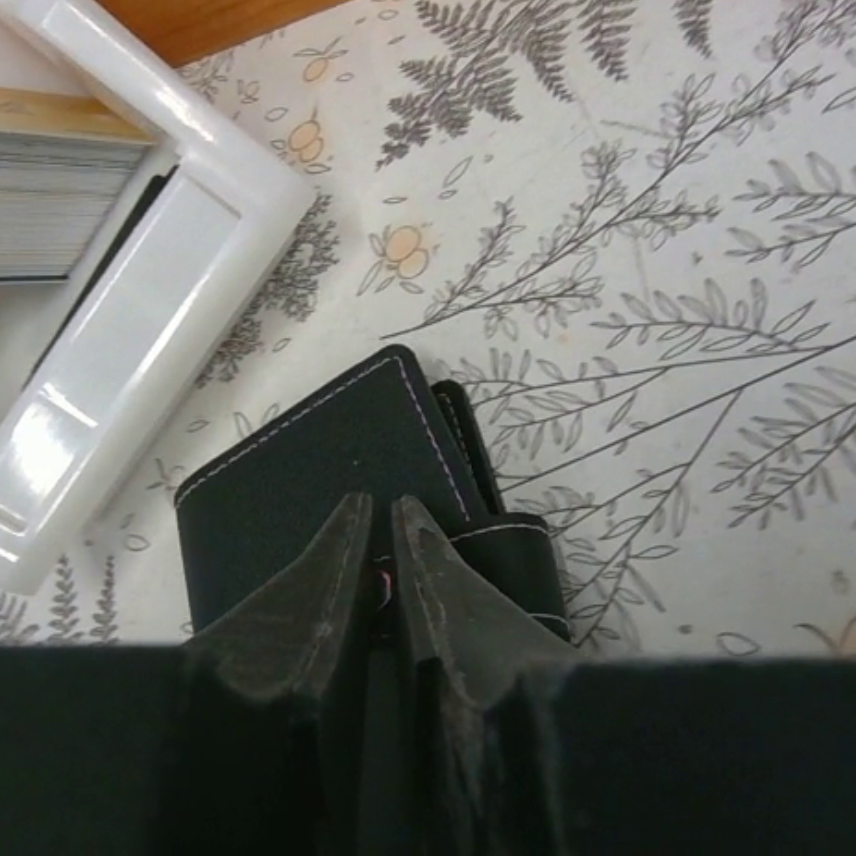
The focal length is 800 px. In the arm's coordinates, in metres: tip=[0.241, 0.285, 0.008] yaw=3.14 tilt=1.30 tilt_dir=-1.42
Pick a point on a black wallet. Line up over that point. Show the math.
Black wallet: pixel (378, 439)
Where the gripper would land: (391, 522)
Offset right in the picture ≈ -0.005 m
Offset up in the picture ≈ 0.018 m
Picture right, in the arm's axes = (cos(yaw), sin(yaw)) = (cos(3.14), sin(3.14)) = (-1.000, 0.002)
Picture up, in the arm's axes = (-sin(yaw), cos(yaw)) = (-0.002, -1.000)
Move = offset right × picture right + offset up × picture up = -0.005 × (-1.000, 0.002) + 0.018 × (-0.002, -1.000) = (0.005, -0.018) m
New position = tip + move = (0.241, 0.285) + (0.005, -0.018) = (0.246, 0.267) m
Length of the move = √(0.005² + (-0.018)²) = 0.019 m
Lined up before moving (within 0.02 m)? 0.019 < 0.02, so yes
